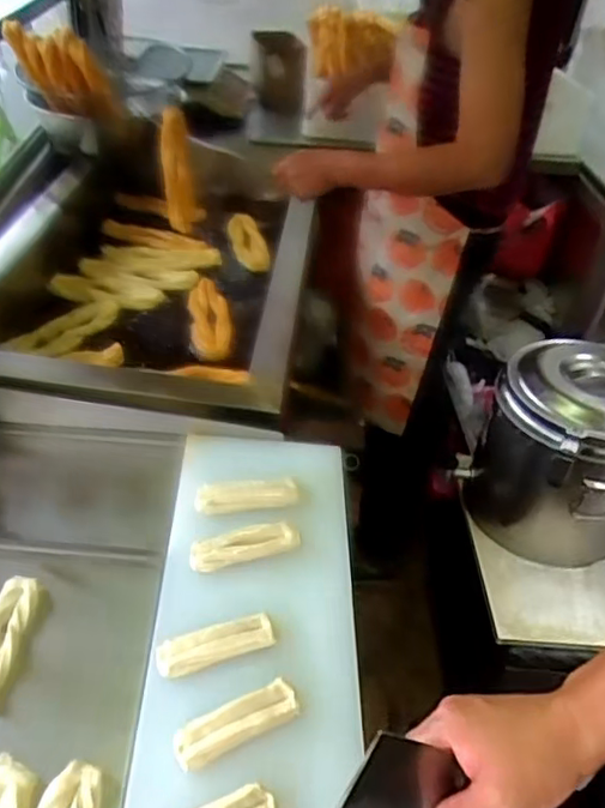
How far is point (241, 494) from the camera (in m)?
0.716
